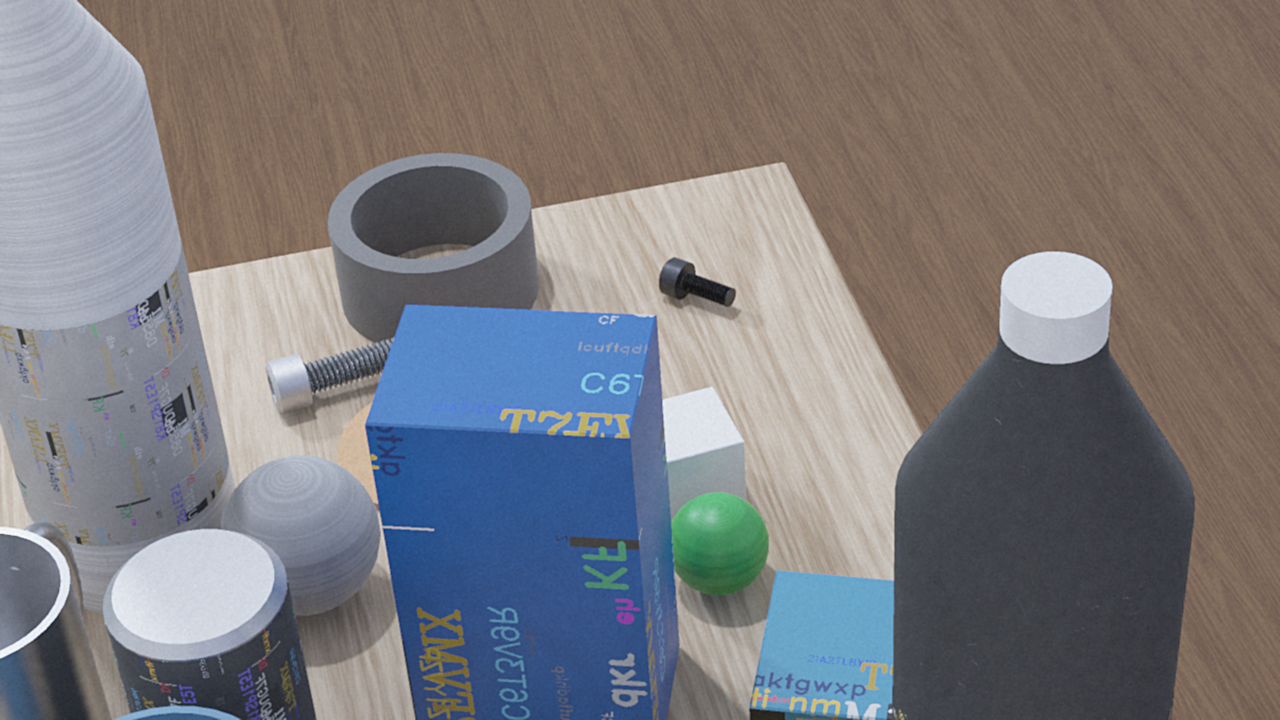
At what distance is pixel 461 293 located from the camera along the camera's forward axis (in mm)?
1145

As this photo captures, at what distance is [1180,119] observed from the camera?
247.8 centimetres

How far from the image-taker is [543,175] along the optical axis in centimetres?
246.8

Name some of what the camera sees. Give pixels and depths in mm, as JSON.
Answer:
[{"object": "bottle", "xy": [1041, 526], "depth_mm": 687}, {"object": "ball", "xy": [310, 527], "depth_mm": 991}]

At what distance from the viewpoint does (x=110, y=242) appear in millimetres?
928

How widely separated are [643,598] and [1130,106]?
67.70 inches

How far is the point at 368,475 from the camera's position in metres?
1.093

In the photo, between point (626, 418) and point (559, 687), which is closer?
point (626, 418)

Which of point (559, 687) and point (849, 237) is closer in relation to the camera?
point (559, 687)

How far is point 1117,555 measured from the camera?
2.266 ft

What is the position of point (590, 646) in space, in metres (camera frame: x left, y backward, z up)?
(0.018, -0.914, -0.107)

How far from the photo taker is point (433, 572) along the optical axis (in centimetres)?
90.0

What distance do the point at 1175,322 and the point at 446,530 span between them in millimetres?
1458

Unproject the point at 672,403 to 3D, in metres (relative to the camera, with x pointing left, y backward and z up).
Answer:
(-0.014, -1.065, -0.019)

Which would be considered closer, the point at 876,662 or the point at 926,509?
the point at 926,509

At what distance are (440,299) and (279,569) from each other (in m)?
0.285

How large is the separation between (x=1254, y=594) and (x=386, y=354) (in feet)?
3.405

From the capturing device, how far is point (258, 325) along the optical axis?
1.189m
